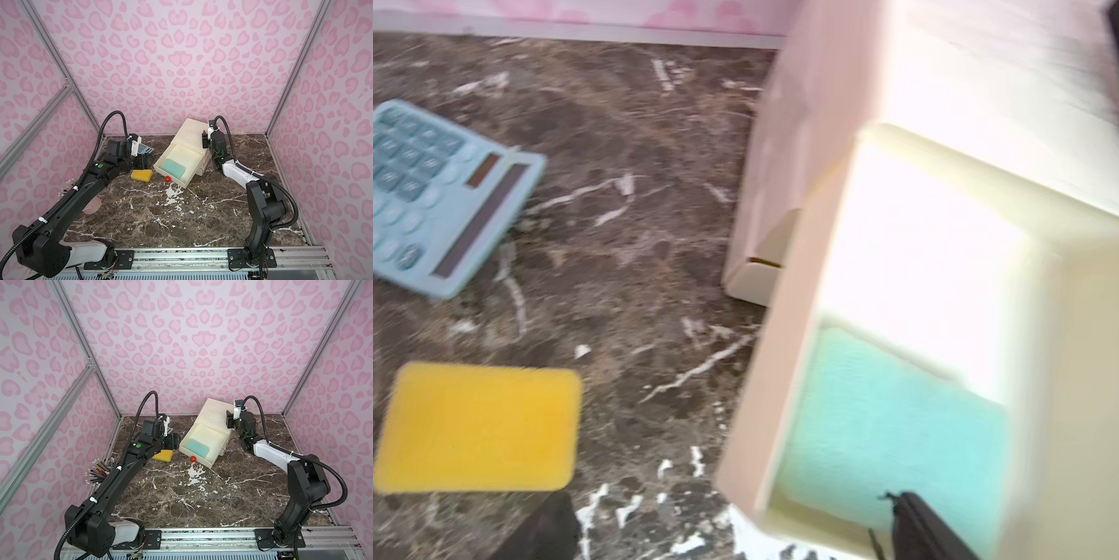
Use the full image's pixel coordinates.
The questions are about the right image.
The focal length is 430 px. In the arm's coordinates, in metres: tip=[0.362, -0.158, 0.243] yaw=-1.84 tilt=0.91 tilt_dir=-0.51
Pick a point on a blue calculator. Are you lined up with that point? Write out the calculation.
Blue calculator: pixel (407, 197)
Going straight down, the gripper lands at: (635, 485)
Gap right in the image ≈ -0.176 m
Gap up in the image ≈ 0.175 m
Image right, in the arm's axes = (cos(yaw), sin(yaw)) = (cos(-1.84), sin(-1.84)) = (-0.266, -0.964)
Image up, in the arm's axes = (-sin(yaw), cos(yaw)) = (0.964, -0.266)
Move = gap right · image right + gap up · image up = -0.176 · (-0.266, -0.964) + 0.175 · (0.964, -0.266) = (0.216, 0.123) m
Target = tip + move = (0.362, -0.158) + (0.216, 0.123) = (0.578, -0.035) m
Length of the move = √(0.216² + 0.123²) = 0.249 m
Lined up (within 0.02 m)? 0.249 ≥ 0.02, so no
